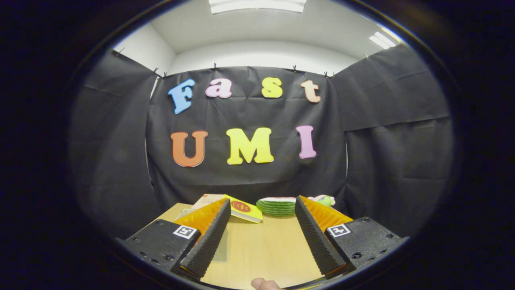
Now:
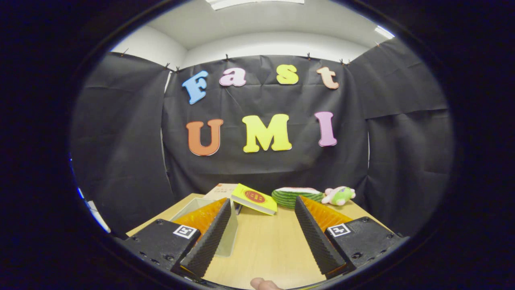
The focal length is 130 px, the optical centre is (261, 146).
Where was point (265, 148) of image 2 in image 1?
[248, 160]
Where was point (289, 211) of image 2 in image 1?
[274, 219]
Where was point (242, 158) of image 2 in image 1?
[225, 170]
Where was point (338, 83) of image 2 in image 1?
[320, 97]
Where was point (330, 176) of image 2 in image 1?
[309, 185]
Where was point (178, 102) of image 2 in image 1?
[163, 111]
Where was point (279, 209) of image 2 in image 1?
[264, 217]
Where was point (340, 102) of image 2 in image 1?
[321, 116]
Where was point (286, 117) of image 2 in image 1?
[269, 130]
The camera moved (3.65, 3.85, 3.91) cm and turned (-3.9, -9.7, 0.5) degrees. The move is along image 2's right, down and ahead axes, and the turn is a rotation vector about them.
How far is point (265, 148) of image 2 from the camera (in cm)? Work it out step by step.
Match in image 1: (248, 160)
Lens distortion: small
Corrected for the turn = (248, 160) rotated by (3.9, 9.7, -0.5) degrees = (270, 151)
Parallax in x = 270 - 265 = 5 px, too small to triangulate
Depth by eye ~ 93.1 cm
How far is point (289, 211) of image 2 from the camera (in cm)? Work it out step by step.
Match in image 1: (274, 219)
Lens distortion: too large to triangulate
Depth by eye ~ 65.4 cm
